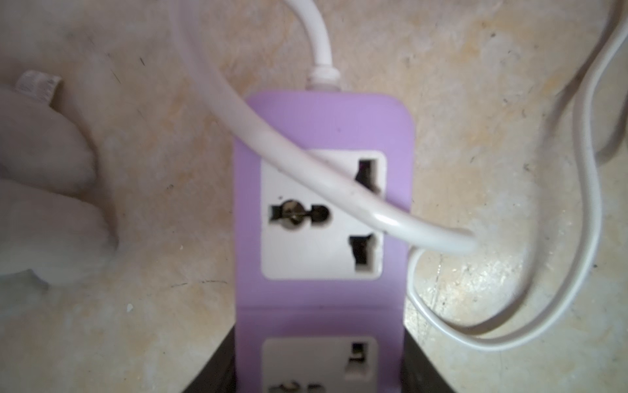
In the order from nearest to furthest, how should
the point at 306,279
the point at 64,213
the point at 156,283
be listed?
the point at 306,279 < the point at 64,213 < the point at 156,283

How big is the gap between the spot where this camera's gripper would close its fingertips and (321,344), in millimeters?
32

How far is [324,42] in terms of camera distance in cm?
7.6

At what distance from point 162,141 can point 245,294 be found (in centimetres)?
16.7

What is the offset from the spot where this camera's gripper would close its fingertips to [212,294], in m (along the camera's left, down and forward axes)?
(0.084, 0.025, 0.081)

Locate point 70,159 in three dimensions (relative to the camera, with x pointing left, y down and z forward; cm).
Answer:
(17.9, -2.4, 15.9)

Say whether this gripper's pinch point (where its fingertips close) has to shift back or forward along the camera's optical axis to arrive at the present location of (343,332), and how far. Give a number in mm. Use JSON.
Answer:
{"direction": "back", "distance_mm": 31}

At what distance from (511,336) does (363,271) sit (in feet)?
0.576

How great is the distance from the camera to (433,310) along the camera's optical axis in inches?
6.43

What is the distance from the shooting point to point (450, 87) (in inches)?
6.22

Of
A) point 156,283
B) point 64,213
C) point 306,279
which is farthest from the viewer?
point 156,283

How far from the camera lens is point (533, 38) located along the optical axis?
15.3 centimetres

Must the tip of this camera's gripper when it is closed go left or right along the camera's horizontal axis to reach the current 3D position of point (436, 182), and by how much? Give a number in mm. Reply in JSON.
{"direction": "right", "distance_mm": 87}

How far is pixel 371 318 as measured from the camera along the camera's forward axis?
65 millimetres

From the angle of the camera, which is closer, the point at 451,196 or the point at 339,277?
the point at 339,277

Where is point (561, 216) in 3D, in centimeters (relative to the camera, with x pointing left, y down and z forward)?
(-17.1, 1.5, 15.4)

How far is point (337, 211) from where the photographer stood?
61mm

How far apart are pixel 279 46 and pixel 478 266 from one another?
21.1 centimetres

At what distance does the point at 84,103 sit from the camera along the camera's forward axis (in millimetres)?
180

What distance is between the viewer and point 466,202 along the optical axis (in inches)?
6.27

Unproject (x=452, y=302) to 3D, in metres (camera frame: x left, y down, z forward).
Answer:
(-0.099, 0.075, 0.162)

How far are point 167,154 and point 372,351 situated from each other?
190 millimetres

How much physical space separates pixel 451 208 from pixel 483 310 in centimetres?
7.3

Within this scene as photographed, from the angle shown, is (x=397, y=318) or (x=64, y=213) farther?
(x=64, y=213)

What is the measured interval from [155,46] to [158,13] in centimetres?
2.4

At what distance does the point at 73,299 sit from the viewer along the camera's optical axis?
18.6 centimetres
